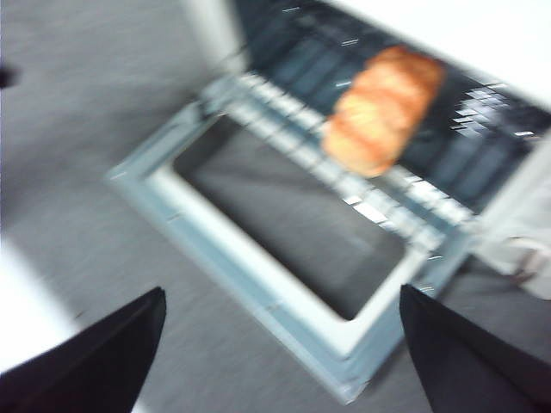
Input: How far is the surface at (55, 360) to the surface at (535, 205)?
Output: Approx. 24.3 cm.
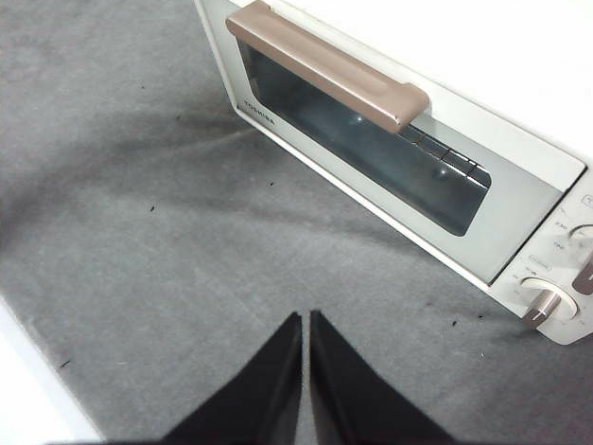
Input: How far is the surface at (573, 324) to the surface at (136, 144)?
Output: Approx. 45.1 cm.
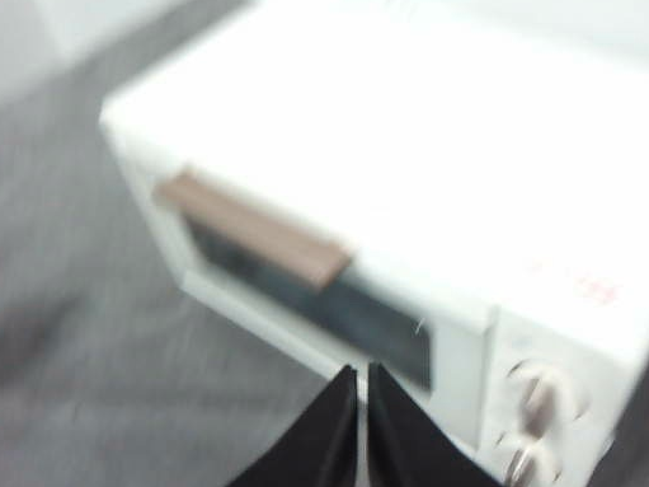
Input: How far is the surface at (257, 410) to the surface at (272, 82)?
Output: Approx. 25.3 cm.
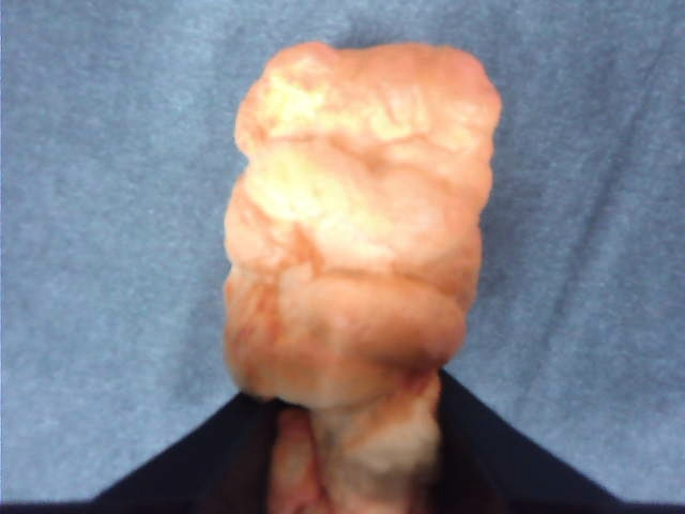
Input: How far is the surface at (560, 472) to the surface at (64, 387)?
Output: Approx. 13.1 cm.
